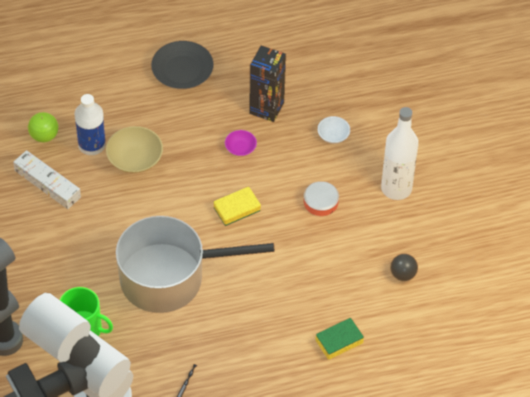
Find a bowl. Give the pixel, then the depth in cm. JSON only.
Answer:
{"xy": [240, 142], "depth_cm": 465.5}

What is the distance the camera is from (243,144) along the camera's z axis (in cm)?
465.2

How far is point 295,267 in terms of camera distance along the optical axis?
444.9cm

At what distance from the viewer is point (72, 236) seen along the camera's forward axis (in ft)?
14.737

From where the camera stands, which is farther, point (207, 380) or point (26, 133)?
point (26, 133)

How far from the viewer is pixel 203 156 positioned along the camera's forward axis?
463.3cm

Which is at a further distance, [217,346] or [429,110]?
[429,110]

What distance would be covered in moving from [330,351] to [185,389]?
13.48 inches

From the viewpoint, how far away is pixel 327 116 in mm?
4711

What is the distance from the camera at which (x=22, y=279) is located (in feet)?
14.500

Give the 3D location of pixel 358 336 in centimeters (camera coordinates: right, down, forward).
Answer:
(21.4, 31.7, 430.8)

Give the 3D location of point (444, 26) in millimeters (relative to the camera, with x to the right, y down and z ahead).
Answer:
(468, -451, 4888)

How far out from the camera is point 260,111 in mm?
4682

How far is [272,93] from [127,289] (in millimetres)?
634

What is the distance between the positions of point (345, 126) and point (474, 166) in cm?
33.4

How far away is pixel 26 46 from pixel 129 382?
109.6 centimetres

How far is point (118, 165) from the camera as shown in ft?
15.071

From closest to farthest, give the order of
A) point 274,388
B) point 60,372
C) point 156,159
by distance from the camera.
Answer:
point 60,372, point 274,388, point 156,159
